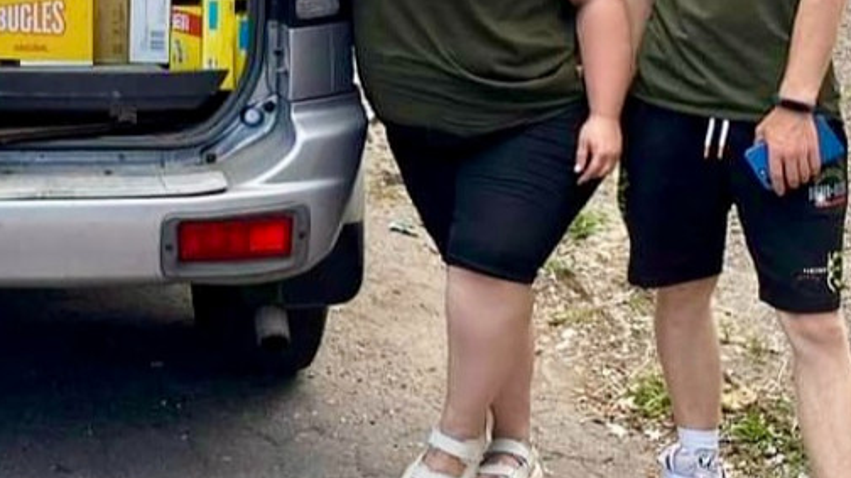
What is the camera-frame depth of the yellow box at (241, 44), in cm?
470.3
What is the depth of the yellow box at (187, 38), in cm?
477.0
